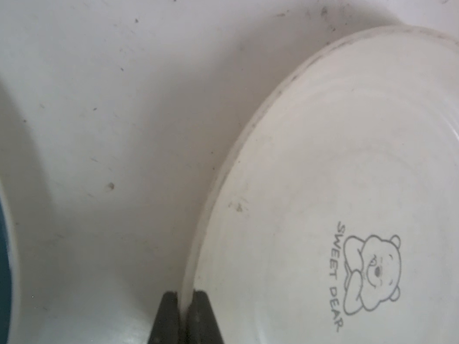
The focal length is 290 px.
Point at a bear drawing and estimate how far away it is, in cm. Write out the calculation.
Position in the image: (372, 256)
Edge pixels: (371, 235), (371, 310)
Size in the image = 310 − 235 = 75 px
Actual size ≈ 3.4 cm
Depth = focal length × actual size ÷ size in the image = 290 × 3.4 ÷ 75 = 13.1 cm
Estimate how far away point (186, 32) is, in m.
0.116
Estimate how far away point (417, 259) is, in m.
0.146
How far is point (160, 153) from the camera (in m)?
0.112
